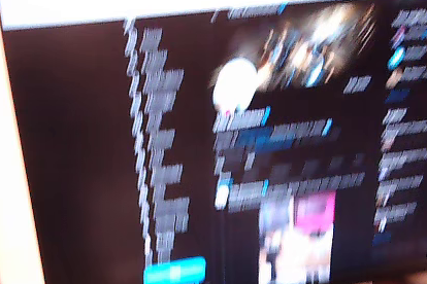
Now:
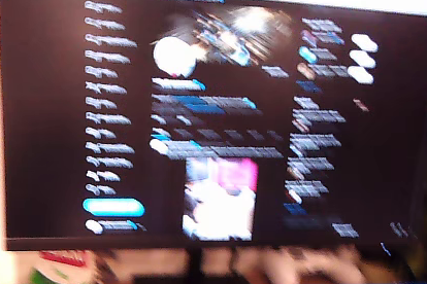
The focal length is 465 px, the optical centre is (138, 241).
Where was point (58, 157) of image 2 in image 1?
[105, 226]
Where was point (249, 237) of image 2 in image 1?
[327, 279]
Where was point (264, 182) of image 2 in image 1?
[346, 214]
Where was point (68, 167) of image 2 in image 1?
[118, 235]
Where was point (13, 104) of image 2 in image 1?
[46, 175]
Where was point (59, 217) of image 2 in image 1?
out of view
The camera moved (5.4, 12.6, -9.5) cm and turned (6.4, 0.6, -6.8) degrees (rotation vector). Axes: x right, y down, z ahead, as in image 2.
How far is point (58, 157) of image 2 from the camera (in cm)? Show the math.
Same point in image 1: (105, 226)
Lens distortion: small
With the camera's turn undone = (105, 226) rotated by (-6.4, -0.6, 6.8) degrees = (99, 274)
Disparity in y = 274 - 157 = 117 px
Pixels from centre = 274 - 241 = 33 px
Depth = (focal length · move down - pixels from centre · move ahead) / disparity = (465 · 12.6 - 33 · (-9.5)) / 117 = (5859 - (-313.5)) / 117 = 6172.5 / 117 = 52.8 cm
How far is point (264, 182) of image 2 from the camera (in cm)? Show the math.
Same point in image 1: (346, 214)
Lens distortion: small
With the camera's turn undone = (346, 214) rotated by (-6.4, -0.6, 6.8) degrees = (339, 290)
Disparity in y = 290 - 182 = 108 px
Pixels from centre = 290 - 241 = 49 px
Depth = (focal length · move down - pixels from centre · move ahead) / disparity = (465 · 12.6 - 49 · (-9.5)) / 108 = (5859 - (-465.5)) / 108 = 6324.5 / 108 = 58.6 cm
